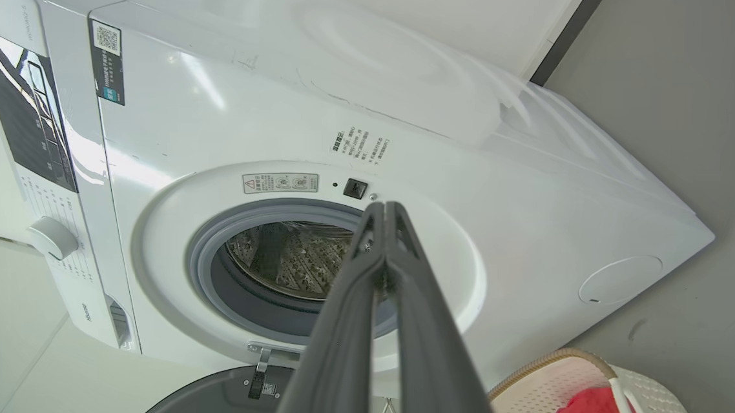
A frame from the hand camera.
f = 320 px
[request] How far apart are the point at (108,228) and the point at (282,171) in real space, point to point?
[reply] About 22.6 cm apart.
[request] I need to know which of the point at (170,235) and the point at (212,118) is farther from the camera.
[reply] Looks like the point at (170,235).
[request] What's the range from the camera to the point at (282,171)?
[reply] The point at (282,171) sits about 33.8 cm away.
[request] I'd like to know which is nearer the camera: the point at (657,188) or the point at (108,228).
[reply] Should be the point at (108,228).
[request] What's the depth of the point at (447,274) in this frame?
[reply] Roughly 44.8 cm from the viewpoint.
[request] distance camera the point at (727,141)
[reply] Close to 40.2 cm.
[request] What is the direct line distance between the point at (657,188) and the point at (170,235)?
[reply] It's about 67.3 cm.
